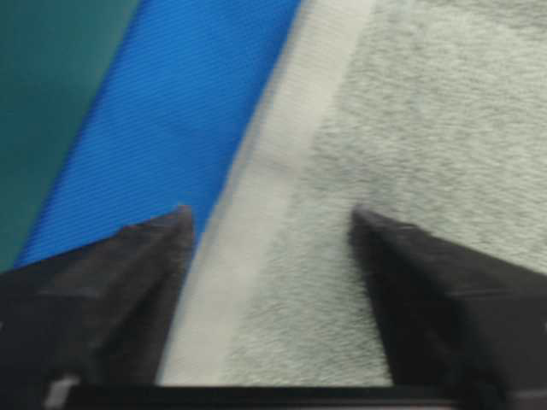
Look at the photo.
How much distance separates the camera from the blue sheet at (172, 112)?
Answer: ~14.4 cm.
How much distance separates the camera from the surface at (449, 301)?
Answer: ~9.5 cm.
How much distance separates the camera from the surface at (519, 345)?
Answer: ~8.7 cm.
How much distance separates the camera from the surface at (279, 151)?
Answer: ~13.6 cm.
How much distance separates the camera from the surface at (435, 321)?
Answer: ~10.3 cm.
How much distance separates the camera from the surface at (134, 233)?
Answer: ~13.4 cm.
